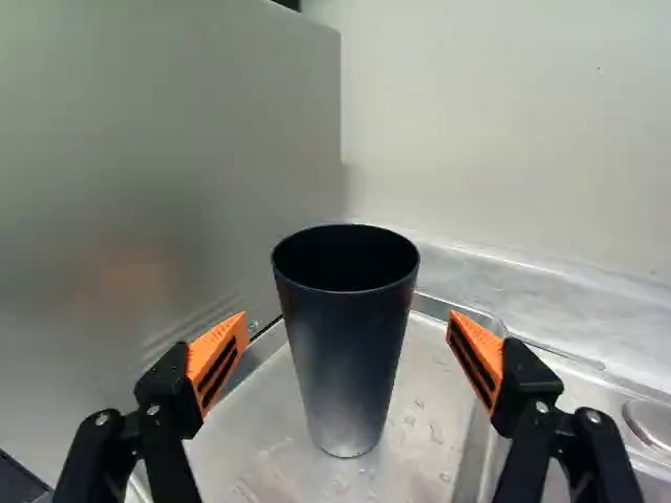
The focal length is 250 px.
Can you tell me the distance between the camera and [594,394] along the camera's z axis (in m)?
0.244

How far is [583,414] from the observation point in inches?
3.93

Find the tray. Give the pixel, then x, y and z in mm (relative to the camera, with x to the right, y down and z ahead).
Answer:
[425, 419], at (73, 145, 225)

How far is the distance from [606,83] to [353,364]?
336mm

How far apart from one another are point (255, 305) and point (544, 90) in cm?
36.8

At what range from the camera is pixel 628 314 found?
0.258 metres

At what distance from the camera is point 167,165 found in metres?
0.161

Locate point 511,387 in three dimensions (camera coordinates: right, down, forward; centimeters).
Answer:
(6.9, 5.2, 10.2)

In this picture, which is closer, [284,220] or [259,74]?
[259,74]

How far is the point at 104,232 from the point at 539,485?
0.758 ft

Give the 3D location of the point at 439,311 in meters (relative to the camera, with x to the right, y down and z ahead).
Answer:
(0.128, 0.069, 0.335)

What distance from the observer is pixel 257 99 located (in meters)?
0.202

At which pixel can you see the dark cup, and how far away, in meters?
(345,367), 0.139 meters

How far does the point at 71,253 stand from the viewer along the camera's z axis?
13.3cm

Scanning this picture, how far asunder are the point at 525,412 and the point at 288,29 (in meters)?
0.305

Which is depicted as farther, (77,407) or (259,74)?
(259,74)

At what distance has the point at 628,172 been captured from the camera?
235 millimetres

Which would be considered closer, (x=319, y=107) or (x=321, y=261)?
(x=321, y=261)

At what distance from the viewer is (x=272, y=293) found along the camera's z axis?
0.280 m
